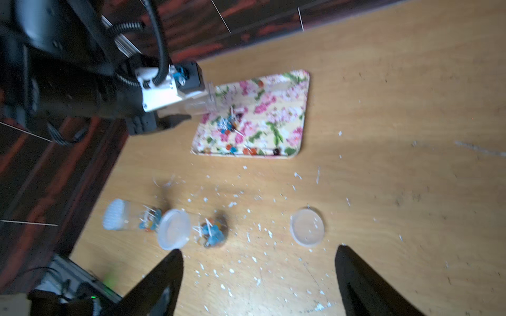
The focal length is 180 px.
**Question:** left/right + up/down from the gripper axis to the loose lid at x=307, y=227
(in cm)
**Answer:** 8.4 to the right, 14.5 down

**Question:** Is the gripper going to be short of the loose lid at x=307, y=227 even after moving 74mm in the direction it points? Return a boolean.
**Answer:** true

